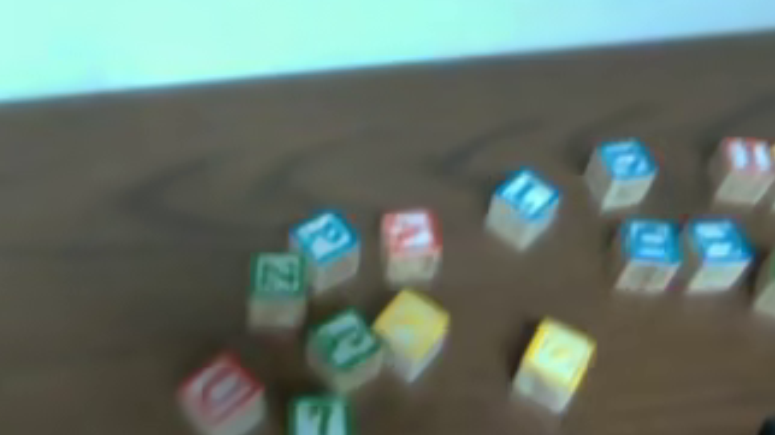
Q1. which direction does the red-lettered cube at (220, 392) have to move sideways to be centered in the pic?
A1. right

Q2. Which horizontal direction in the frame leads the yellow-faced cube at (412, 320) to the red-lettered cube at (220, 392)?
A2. left

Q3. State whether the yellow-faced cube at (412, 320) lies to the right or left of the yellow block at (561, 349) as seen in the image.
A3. left

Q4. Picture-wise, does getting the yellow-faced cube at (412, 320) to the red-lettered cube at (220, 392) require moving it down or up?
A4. down

